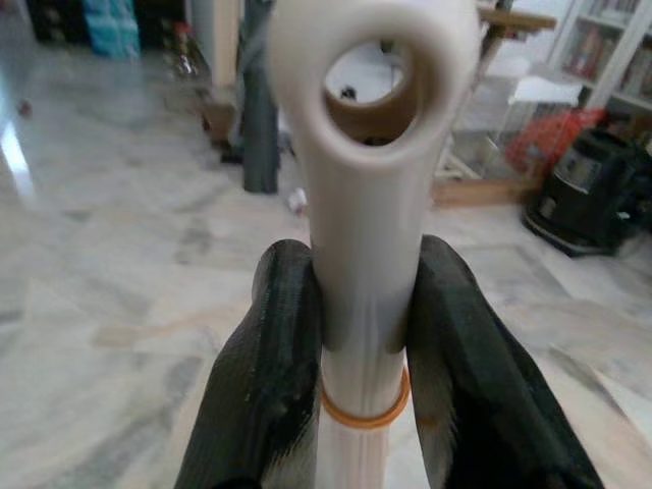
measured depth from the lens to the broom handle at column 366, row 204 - 6.6 centimeters.
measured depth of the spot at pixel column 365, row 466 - 13.3 centimeters.
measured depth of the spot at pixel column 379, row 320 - 8.2 centimeters.
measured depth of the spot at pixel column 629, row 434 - 93.1 centimeters.
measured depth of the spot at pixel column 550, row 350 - 110.9 centimeters.
